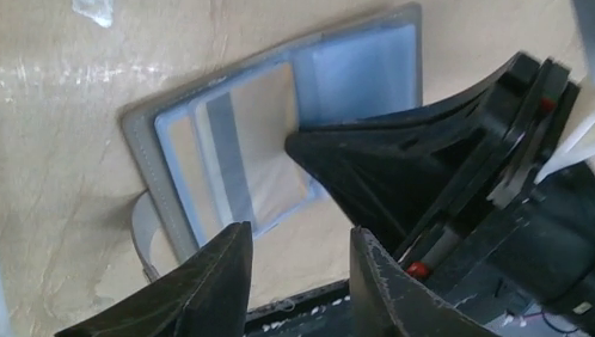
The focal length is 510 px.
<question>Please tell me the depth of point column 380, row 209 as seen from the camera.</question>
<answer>about 24.0 centimetres</answer>
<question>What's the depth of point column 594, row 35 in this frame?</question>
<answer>about 14.3 centimetres</answer>
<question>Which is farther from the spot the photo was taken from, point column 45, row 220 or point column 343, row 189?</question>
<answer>point column 343, row 189</answer>
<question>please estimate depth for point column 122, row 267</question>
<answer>about 25.1 centimetres</answer>
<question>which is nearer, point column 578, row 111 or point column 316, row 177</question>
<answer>point column 578, row 111</answer>
